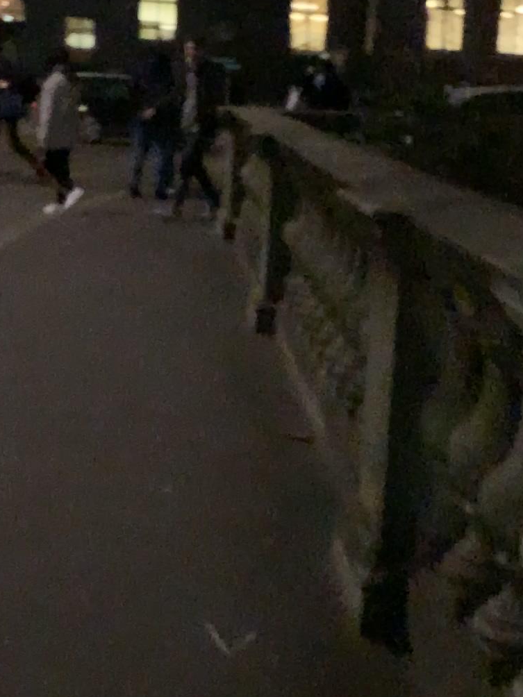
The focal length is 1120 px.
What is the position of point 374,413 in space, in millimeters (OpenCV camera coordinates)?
(327, 187, 3256)

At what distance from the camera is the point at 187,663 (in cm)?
260

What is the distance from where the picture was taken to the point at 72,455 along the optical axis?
388cm

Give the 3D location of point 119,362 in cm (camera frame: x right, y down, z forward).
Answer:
(-63, 6, 497)

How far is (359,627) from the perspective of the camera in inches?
109

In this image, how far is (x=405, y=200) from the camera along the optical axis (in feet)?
8.78

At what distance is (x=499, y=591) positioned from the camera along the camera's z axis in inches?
95.2

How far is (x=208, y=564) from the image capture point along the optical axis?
311 cm

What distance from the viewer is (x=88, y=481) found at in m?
3.66

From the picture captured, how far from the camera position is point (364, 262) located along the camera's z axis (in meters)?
3.83

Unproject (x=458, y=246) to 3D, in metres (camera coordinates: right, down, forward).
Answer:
(0.39, -0.20, 2.22)

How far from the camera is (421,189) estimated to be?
282 cm
